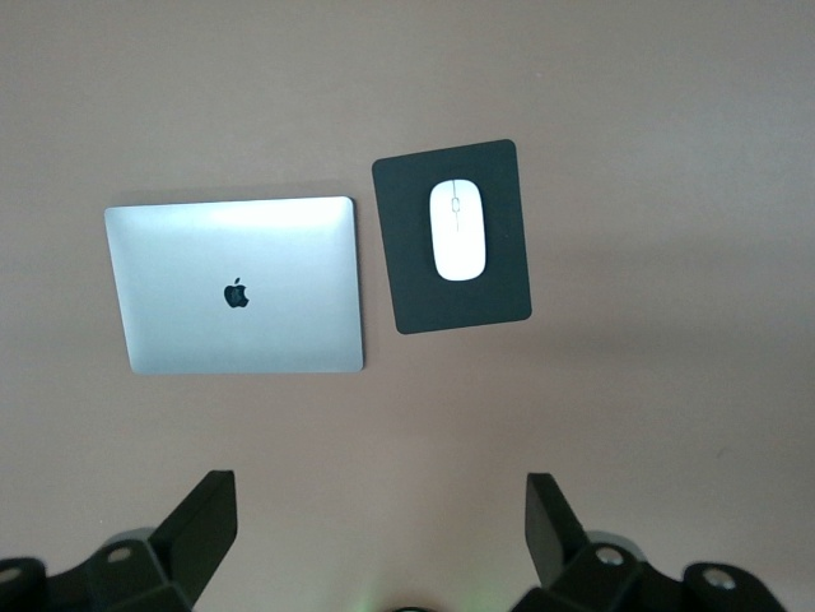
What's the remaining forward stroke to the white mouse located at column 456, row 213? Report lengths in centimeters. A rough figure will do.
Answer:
41
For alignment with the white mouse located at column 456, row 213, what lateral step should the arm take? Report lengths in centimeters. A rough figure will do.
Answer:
6 right
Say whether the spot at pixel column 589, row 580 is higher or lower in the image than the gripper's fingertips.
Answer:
lower
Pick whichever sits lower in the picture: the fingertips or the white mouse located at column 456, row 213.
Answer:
the fingertips
